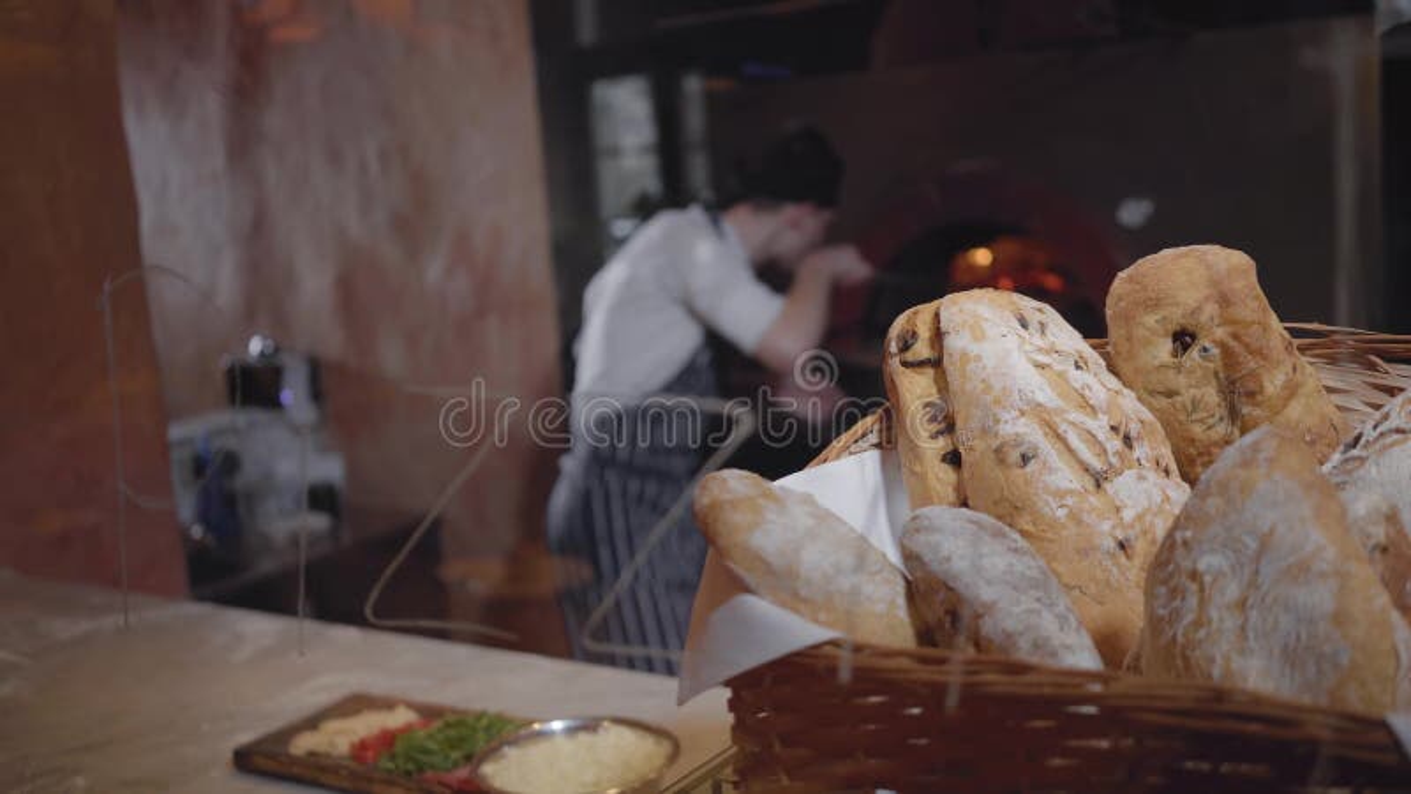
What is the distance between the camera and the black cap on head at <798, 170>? Around 3.45 metres
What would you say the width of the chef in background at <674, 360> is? Around 0.46 metres
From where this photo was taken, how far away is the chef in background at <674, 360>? Around 3.53 metres
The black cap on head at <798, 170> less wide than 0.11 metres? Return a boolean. False
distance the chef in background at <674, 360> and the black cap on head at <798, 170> Around 0.48 metres
